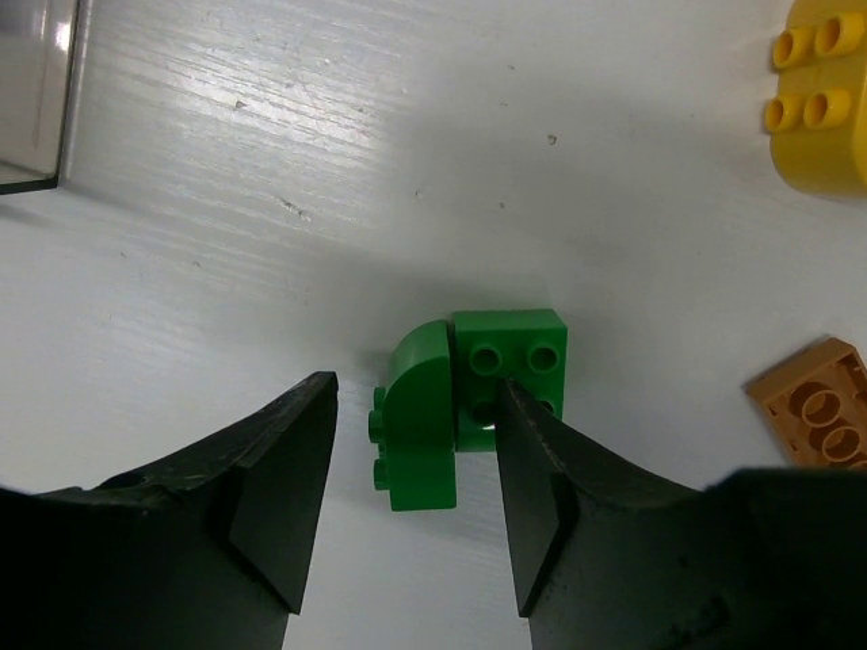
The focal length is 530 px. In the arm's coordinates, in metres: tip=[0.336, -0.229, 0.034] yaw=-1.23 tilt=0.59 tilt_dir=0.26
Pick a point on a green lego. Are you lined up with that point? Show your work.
Green lego: at (411, 420)
Where the gripper would land: (411, 389)
Gap right in the picture ≈ 0.000 m
Gap up in the picture ≈ -0.007 m
Picture right, in the arm's axes = (cos(yaw), sin(yaw)) = (cos(-1.23), sin(-1.23)) = (0.334, -0.942)
Picture up, in the arm's axes = (-sin(yaw), cos(yaw)) = (0.942, 0.334)
Move = gap right * picture right + gap up * picture up = 0.000 * (0.334, -0.942) + (-0.007) * (0.942, 0.334) = (-0.007, -0.002) m
New position = tip + move = (0.336, -0.229) + (-0.007, -0.002) = (0.329, -0.231) m
Length of the move = sqrt((-0.007)^2 + (-0.002)^2) = 0.007 m
Lined up (within 0.02 m)? 0.007 < 0.02, so yes
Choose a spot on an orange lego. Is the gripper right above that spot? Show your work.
Orange lego: at (810, 398)
Where the gripper would land: (411, 389)
Gap right in the picture ≈ 0.124 m
Gap up in the picture ≈ -0.008 m
Picture right, in the arm's axes = (cos(yaw), sin(yaw)) = (cos(-1.23), sin(-1.23)) = (0.334, -0.942)
Picture up, in the arm's axes = (-sin(yaw), cos(yaw)) = (0.942, 0.334)
Move = gap right * picture right + gap up * picture up = 0.124 * (0.334, -0.942) + (-0.008) * (0.942, 0.334) = (0.034, -0.119) m
New position = tip + move = (0.336, -0.229) + (0.034, -0.119) = (0.370, -0.348) m
Length of the move = sqrt(0.034^2 + (-0.119)^2) = 0.124 m
Lined up (within 0.02 m)? 0.124 >= 0.02, so no
